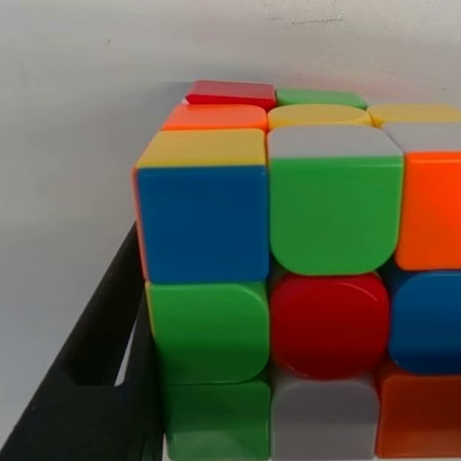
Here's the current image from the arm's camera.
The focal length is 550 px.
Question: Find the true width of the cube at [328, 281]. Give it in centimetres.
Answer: Just about 2.0 cm.

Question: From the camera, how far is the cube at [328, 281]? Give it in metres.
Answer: The depth is 0.088 m.

